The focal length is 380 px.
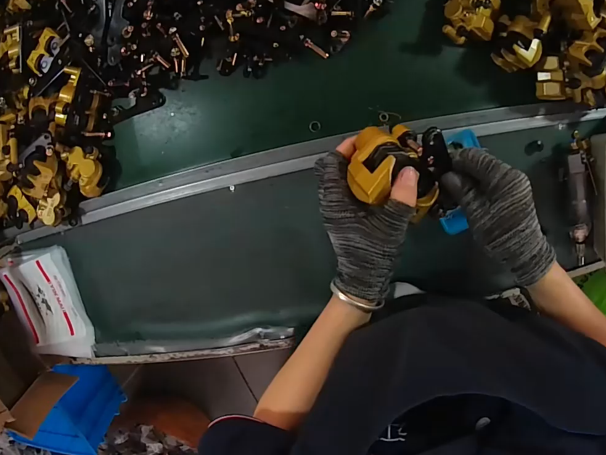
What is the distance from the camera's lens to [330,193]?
1.052 ft

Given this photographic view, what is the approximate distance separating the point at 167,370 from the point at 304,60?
1766 mm

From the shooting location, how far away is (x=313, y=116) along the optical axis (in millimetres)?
517

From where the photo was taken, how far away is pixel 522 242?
281mm

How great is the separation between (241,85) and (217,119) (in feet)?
0.198

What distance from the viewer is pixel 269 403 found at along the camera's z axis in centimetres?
36.5

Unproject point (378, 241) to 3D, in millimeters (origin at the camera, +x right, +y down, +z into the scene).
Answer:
(61, 12, 304)

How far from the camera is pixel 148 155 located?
1.801 ft

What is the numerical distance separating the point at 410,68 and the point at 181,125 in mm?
347

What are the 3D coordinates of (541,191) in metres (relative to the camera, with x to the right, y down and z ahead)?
(0.382, -0.056, 0.522)

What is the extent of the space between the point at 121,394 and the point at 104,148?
0.914 m

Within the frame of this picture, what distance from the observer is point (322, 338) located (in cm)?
34.4

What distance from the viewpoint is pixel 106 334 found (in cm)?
66.6

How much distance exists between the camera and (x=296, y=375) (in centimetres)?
35.6

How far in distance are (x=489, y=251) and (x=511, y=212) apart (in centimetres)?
4.2

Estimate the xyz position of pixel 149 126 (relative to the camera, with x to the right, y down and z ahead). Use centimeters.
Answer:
(-24.3, -14.8, 53.5)

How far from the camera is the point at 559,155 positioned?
1.617 feet
